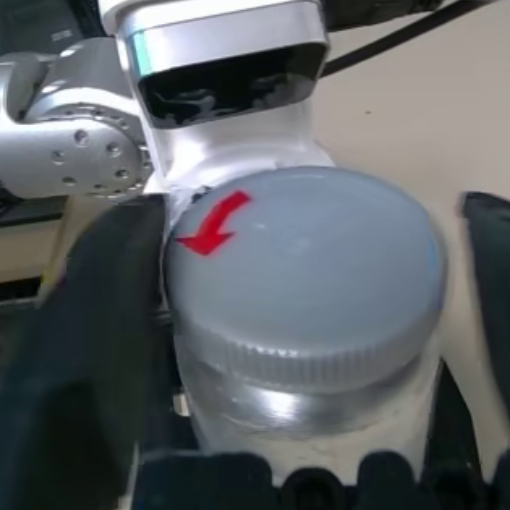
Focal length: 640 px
**Question:** Hey, how wide's the grey cap?
1: 7 centimetres 2: 5 centimetres
**Answer:** 2: 5 centimetres

**Question:** What depth does the camera see the red arrow at?
1: 7 centimetres 2: 12 centimetres 3: 20 centimetres
**Answer:** 2: 12 centimetres

**Question:** what depth is the grey cap at
1: 6 centimetres 2: 11 centimetres
**Answer:** 2: 11 centimetres

